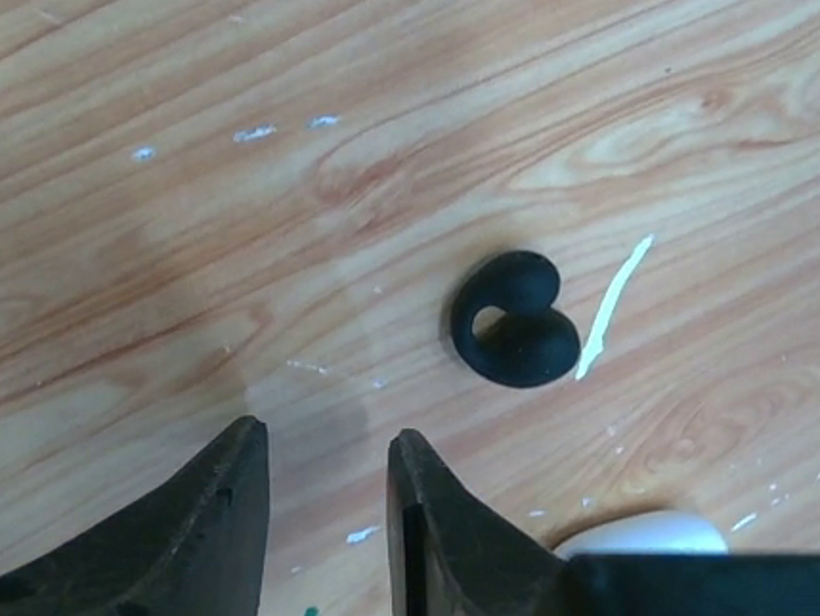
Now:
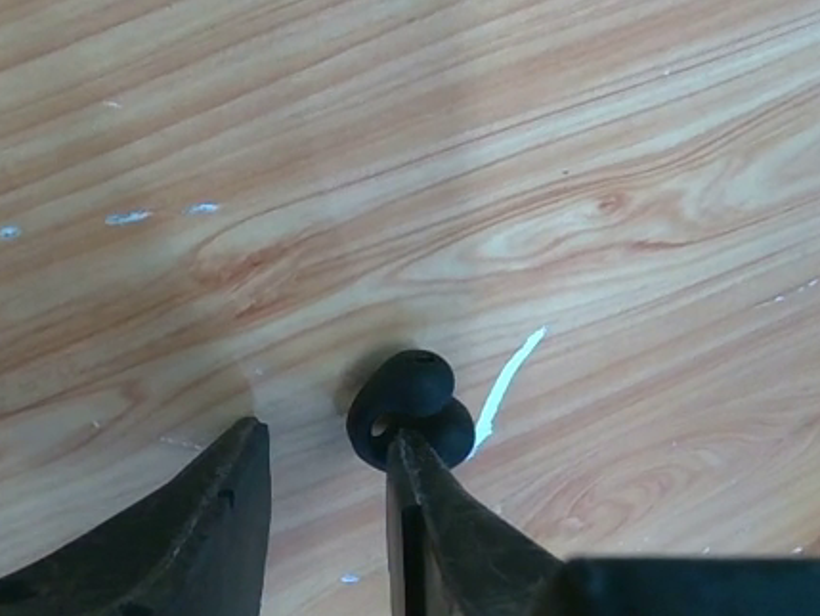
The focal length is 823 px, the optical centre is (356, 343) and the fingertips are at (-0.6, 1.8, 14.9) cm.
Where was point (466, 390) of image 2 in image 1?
[574, 305]
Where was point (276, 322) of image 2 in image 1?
[393, 237]
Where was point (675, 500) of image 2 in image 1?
[787, 419]
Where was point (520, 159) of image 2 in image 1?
[624, 58]
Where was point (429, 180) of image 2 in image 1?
[536, 84]
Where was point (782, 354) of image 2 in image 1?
out of view
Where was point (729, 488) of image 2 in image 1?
out of view
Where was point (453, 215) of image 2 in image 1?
[560, 119]
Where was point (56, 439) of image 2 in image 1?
[191, 364]
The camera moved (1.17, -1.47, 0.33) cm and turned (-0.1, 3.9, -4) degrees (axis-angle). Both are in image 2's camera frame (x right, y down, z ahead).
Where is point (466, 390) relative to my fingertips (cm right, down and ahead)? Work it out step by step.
Match in image 1: (574, 305)
Lens distortion: small
Without the rotation = (574, 305) rotated by (0.1, -3.9, 4) degrees = (517, 317)
Parallax in y = 317 − 390 = -73 px
Pixels from centre = 317 − 343 = -26 px
Depth = (focal length × move down − pixels from centre × move ahead) ÷ parallax = (823 × (-1.47) − (-26) × 0.33) ÷ (-73) = (-1209.81 − (-8.58)) ÷ (-73) = -1201.23 ÷ (-73) = 16.5 cm
Right of the camera = (x − centre x) × depth ÷ focal length = (466 − 356) × 16.5 ÷ 823 = 2.2 cm
Down from the camera = (y − centre y) × depth ÷ focal length = (390 − 343) × 16.5 ÷ 823 = 0.9 cm
Offset = (right, down, depth) − fingertips = (2.2, 0.9, 16.5) − (-0.6, 1.8, 14.9) = (2.8, -0.9, 1.6) cm
If I closed now, would that point be between the fingertips? no
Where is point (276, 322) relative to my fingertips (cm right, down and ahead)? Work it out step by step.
Match in image 1: (393, 237)
Lens distortion: small
Without the rotation = (393, 237) rotated by (0.1, -3.9, 4) degrees = (344, 237)
Parallax in y = 237 − 322 = -85 px
Pixels from centre = 237 − 343 = -106 px
Depth = (focal length × move down − pixels from centre × move ahead) ÷ parallax = (823 × (-1.47) − (-106) × 0.33) ÷ (-85) = (-1209.81 − (-34.98)) ÷ (-85) = -1174.83 ÷ (-85) = 13.8 cm
Right of the camera = (x − centre x) × depth ÷ focal length = (276 − 356) × 13.8 ÷ 823 = -1.3 cm
Down from the camera = (y − centre y) × depth ÷ focal length = (322 − 343) × 13.8 ÷ 823 = -0.4 cm
Offset = (right, down, depth) − fingertips = (-1.3, -0.4, 13.8) − (-0.6, 1.8, 14.9) = (-0.7, -2.2, -1.1) cm
If I closed now, would that point be between the fingertips? no
